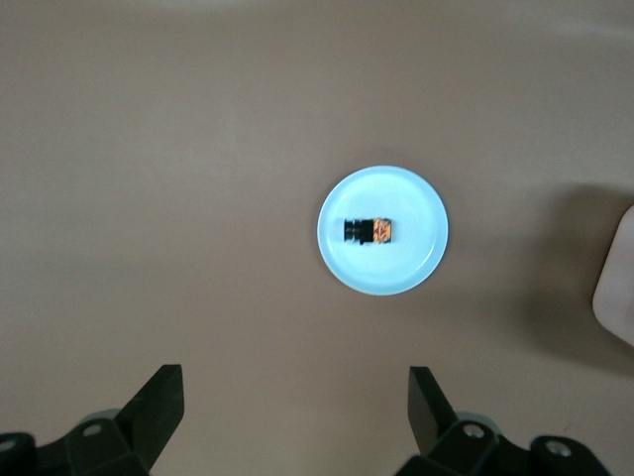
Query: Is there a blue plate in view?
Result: Yes
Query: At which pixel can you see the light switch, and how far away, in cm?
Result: I can't tell, because I don't see any light switch.
